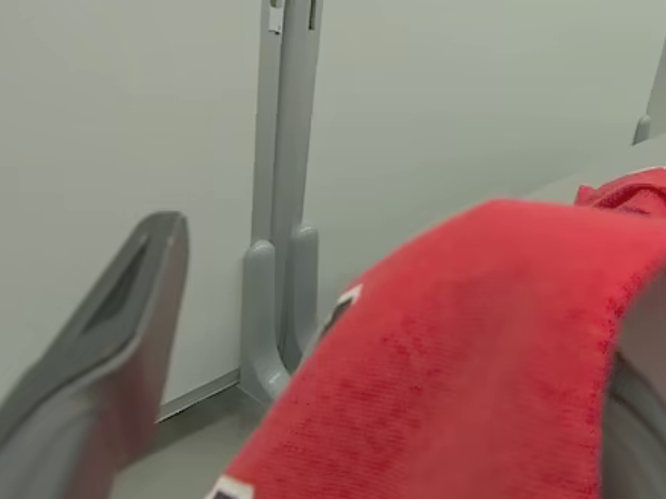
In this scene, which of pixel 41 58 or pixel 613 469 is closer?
pixel 613 469

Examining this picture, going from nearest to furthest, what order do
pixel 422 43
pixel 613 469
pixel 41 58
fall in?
1. pixel 613 469
2. pixel 41 58
3. pixel 422 43

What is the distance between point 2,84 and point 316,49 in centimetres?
33.2

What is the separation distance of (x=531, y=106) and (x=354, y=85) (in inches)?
16.12

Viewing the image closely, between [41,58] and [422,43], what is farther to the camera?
[422,43]

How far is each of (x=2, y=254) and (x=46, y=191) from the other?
0.060m

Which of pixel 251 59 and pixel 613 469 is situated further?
pixel 251 59

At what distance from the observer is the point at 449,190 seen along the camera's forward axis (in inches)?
41.01

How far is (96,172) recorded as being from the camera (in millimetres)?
623

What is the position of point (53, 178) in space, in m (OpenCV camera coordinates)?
(-0.226, -0.059, 0.595)

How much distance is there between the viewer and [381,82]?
0.851 m

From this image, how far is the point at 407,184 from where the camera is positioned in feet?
3.172

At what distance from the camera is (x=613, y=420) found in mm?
76

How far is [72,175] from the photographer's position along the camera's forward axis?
1.990 feet

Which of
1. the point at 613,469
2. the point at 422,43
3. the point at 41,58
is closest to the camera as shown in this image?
the point at 613,469

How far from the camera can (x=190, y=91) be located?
0.663m

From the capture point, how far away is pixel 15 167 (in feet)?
1.861

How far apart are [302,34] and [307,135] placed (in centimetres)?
11.2

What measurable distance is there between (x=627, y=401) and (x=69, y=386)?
5.7 cm

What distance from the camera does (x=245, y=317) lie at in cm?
83.0

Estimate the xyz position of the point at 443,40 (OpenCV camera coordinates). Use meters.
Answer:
(0.139, -0.260, 0.904)

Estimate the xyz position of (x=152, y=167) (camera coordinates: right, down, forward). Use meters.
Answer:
(-0.162, -0.075, 0.664)

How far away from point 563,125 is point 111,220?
2.709 feet
